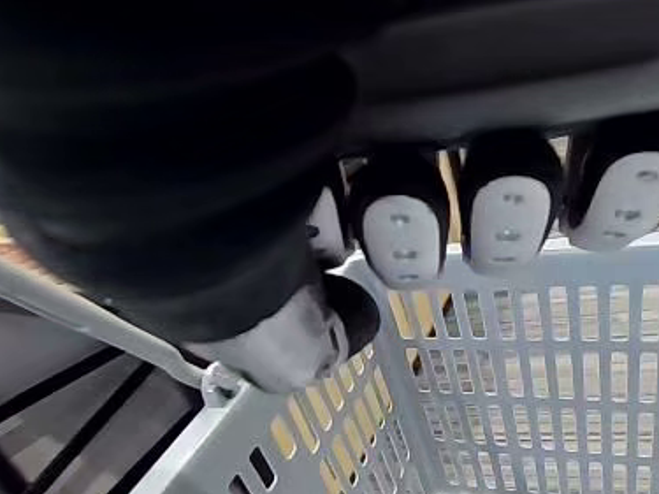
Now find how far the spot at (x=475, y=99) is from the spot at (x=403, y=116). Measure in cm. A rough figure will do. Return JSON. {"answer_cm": 1}
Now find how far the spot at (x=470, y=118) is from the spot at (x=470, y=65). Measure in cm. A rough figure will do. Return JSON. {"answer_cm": 1}
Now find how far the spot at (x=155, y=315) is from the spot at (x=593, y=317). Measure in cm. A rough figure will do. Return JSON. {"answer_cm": 25}
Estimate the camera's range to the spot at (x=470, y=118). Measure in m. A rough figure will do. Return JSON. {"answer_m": 0.07}
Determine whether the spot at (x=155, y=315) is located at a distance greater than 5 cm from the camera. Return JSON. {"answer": true}
